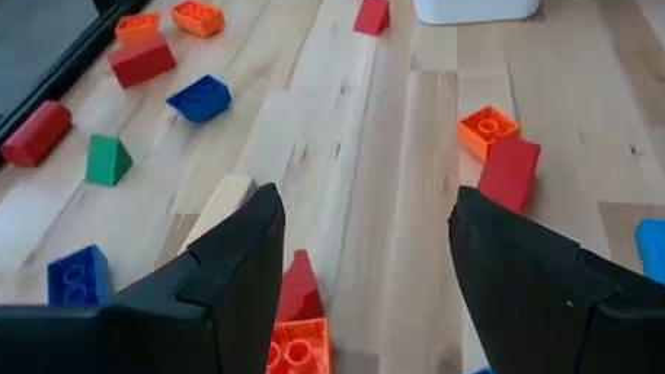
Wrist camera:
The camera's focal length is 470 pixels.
From the middle of the image, which direction, left or right, should a sideways sweep go so that it meets the small orange block located at 486,125 on its way to the border? Answer: right
In a left-to-right scan of the image, is the small red block located at 37,136 met after or before the midpoint? Answer: before
In a frame centered on the small orange block located at 486,125 with image x pointing right, is the x coordinate of the blue block located at 79,285 positive or negative? Answer: negative
If the camera were rotated 180 degrees about its viewing axis, would the small red block located at 37,136 appear to the right of the gripper? Answer: yes
